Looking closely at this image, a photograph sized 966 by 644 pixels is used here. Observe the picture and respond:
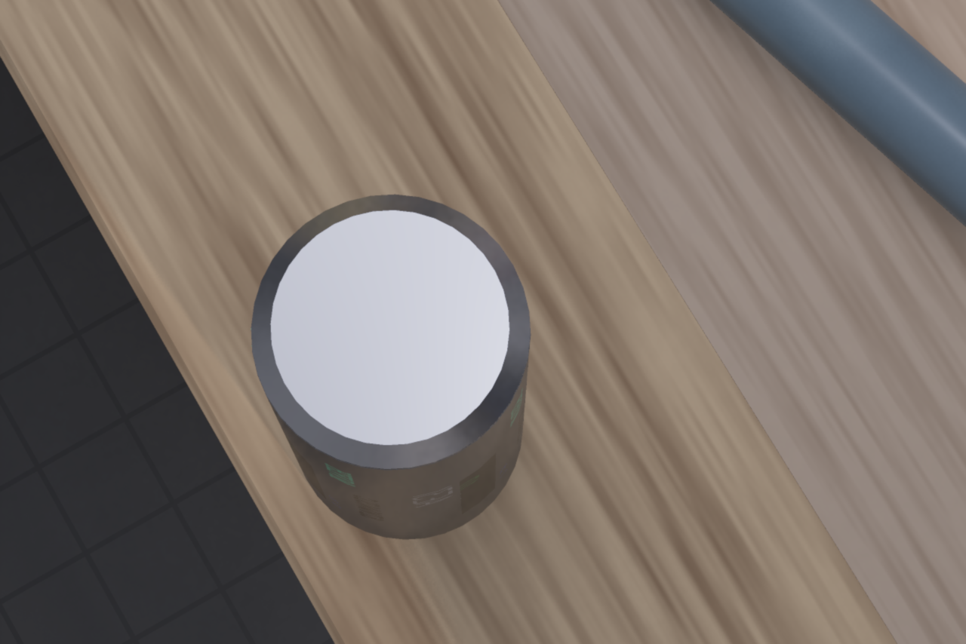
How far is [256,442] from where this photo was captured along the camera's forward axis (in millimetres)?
688

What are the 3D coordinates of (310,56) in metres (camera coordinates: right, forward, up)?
(-0.041, 0.704, 0.063)

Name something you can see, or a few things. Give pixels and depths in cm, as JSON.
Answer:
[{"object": "can", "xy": [396, 362], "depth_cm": 55.5}]

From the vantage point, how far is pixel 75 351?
4.885 ft

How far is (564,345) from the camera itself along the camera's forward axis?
69.2cm

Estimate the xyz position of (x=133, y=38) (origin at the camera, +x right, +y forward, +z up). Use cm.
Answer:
(-8.3, 70.5, 6.8)

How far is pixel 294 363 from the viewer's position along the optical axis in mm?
555

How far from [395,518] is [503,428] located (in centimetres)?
6.4

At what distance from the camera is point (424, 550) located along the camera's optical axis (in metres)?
0.683

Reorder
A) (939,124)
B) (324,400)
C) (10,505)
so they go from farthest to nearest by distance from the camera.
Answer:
(10,505)
(939,124)
(324,400)

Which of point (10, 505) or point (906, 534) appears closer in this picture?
point (906, 534)

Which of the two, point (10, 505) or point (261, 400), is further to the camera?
point (10, 505)

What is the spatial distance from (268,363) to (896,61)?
19.3 cm

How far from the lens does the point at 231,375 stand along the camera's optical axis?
690 millimetres

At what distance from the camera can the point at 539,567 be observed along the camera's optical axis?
0.682m

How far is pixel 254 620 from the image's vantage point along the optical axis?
146.5 cm

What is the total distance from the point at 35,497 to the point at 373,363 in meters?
0.946

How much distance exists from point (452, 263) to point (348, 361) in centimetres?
2.7
